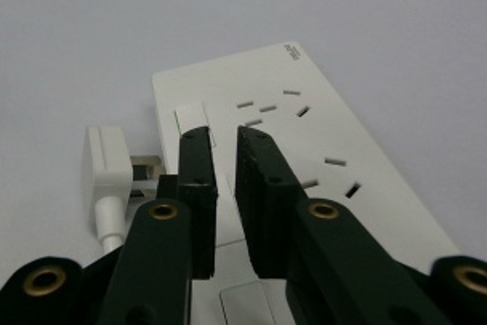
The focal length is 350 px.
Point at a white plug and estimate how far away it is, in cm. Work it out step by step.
Location: (104, 140)
Edges: (91, 190), (130, 185)
Size in pixels = sqrt((130 - 91)^2 + (190 - 185)^2) = 39 px
True size ≈ 1.5 cm
Distance = focal length * true size / size in pixels = 350 * 1.5 / 39 = 13.5 cm
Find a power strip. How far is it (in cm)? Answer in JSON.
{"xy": [263, 88], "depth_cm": 17.1}
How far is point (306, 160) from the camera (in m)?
0.138
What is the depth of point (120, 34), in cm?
27.5
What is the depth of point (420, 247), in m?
0.109
